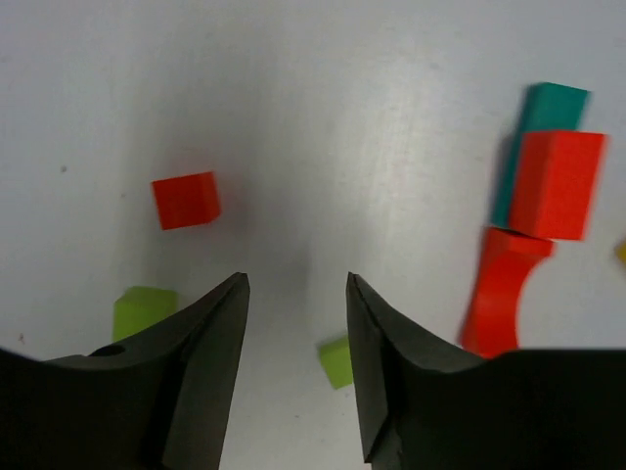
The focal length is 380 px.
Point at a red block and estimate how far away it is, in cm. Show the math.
Pixel: (188, 200)
Edge pixels: (157, 206), (217, 195)
Size in pixels = √((217 − 157)² + (206 − 195)²) = 61 px
Physical size ≈ 3.1 cm
Depth = focal length × physical size ÷ size in pixels = 380 × 3.1 ÷ 61 = 19.3 cm
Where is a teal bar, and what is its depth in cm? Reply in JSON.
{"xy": [553, 107], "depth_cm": 19.2}
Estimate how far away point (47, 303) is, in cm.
22.7
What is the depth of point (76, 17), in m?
0.192
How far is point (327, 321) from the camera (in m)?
0.230
